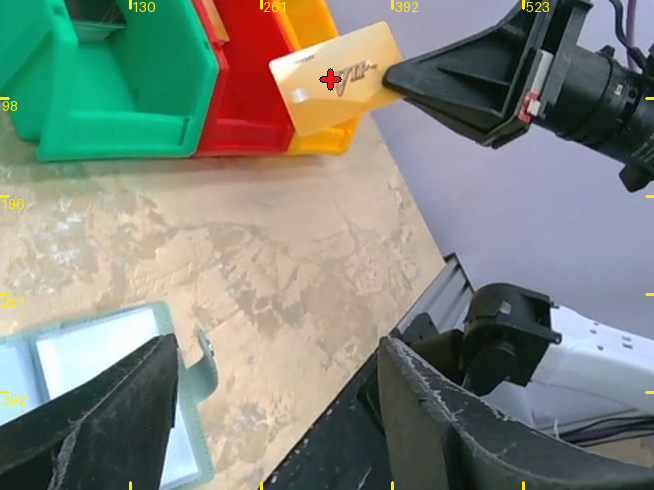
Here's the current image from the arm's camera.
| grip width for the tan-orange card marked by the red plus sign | 0.051 m |
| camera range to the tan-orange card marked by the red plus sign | 0.348 m |
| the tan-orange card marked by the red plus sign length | 0.082 m |
